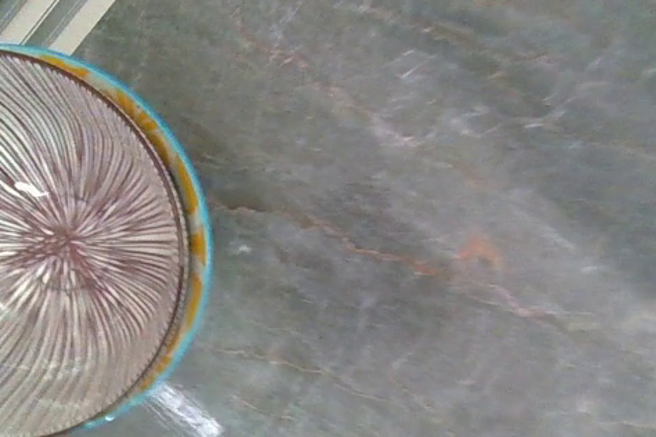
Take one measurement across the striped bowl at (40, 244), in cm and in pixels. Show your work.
Real size ≈ 10.9 cm
Edges: (60, 56), (60, 432)
Size in pixels = 432 - 56 = 376 px
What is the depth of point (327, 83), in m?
0.213
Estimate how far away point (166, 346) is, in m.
0.159
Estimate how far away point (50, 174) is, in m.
0.191
